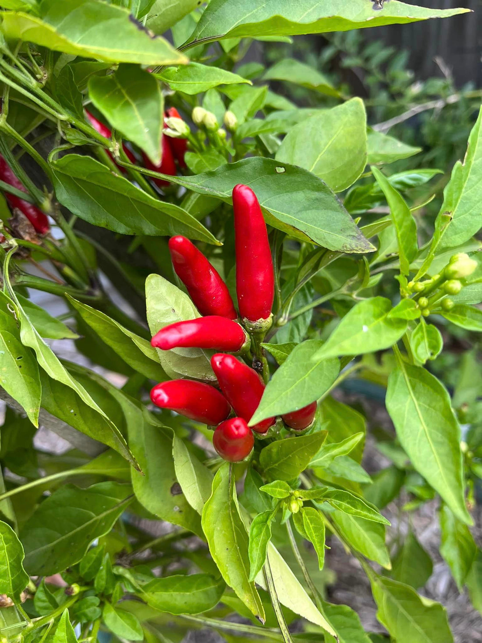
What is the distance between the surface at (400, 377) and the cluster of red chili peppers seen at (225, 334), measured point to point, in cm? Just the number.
6.0
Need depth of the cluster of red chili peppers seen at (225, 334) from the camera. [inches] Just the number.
9.5
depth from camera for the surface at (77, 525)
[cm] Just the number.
29.8
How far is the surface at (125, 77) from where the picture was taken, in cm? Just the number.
20.0
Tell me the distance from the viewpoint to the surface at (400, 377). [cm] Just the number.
23.3
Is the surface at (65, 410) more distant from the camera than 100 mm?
Yes
